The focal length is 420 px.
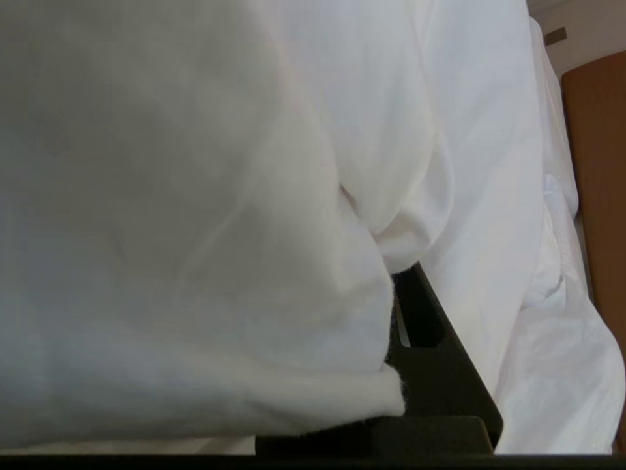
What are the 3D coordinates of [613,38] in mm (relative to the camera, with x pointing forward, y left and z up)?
(1545, -1136, 742)

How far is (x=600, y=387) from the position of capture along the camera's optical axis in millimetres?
490

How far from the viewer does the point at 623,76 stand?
4.725 feet

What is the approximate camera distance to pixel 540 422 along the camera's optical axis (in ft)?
1.408

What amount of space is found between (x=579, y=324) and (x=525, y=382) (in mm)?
181

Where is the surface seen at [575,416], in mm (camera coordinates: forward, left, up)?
(446, -286, -197)

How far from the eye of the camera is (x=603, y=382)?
503 mm

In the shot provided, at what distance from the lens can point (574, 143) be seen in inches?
56.12

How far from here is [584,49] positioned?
1.592 m

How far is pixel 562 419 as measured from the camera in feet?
1.433

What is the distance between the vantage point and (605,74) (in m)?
1.484

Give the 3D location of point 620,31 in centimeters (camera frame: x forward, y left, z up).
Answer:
(153.9, -115.6, 76.4)

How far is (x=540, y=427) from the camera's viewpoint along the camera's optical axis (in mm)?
425
